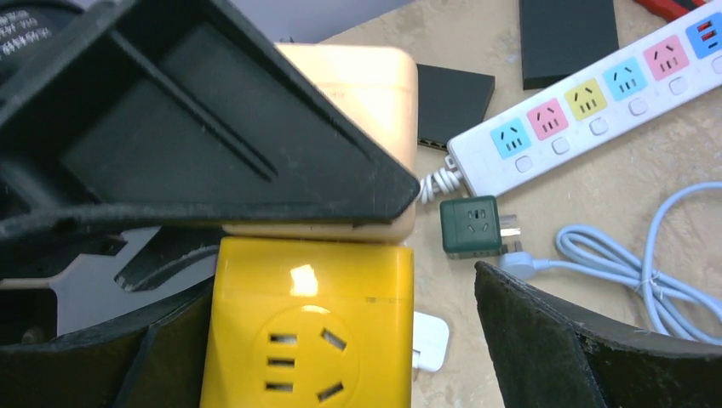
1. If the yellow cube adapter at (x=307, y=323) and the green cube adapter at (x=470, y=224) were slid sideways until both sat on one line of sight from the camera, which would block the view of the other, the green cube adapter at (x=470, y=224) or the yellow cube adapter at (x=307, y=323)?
the yellow cube adapter
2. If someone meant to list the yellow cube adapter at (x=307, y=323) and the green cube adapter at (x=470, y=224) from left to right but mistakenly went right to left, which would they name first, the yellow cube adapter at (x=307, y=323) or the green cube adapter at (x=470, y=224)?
the green cube adapter
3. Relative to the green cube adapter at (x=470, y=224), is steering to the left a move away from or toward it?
away from
